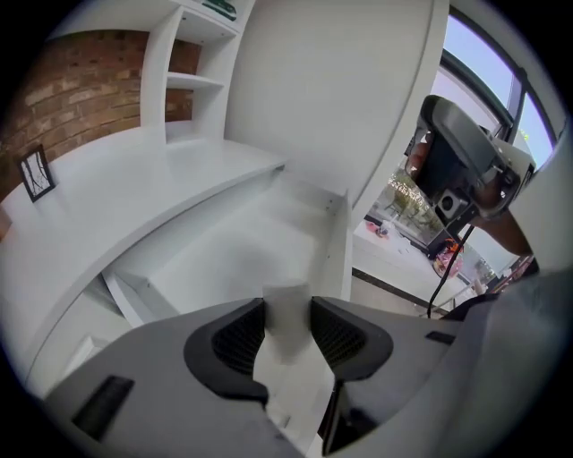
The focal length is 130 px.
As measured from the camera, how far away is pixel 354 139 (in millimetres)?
602

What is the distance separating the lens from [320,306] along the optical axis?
0.310 feet

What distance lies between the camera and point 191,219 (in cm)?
23.9

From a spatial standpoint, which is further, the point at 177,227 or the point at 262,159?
the point at 262,159

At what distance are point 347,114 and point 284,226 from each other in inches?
27.69

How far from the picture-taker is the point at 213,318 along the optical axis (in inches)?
2.53

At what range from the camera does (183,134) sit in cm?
50.7

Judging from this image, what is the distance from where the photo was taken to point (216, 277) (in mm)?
225

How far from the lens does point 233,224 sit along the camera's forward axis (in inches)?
12.79

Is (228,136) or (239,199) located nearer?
(239,199)

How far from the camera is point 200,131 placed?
55.2cm

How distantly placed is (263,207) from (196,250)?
0.713 ft

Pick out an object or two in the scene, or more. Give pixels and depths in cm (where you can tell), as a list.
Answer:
- open drawer [235, 259]: 26.1 cm
- desktop [133, 206]

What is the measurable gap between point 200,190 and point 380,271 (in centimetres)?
102.0

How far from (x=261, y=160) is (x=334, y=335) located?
1.423ft

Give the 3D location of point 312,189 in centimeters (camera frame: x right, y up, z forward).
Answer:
(8.9, 13.3, 45.0)

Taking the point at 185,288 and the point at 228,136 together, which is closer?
the point at 185,288

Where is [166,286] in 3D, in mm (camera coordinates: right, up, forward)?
(-215, -106, 184)
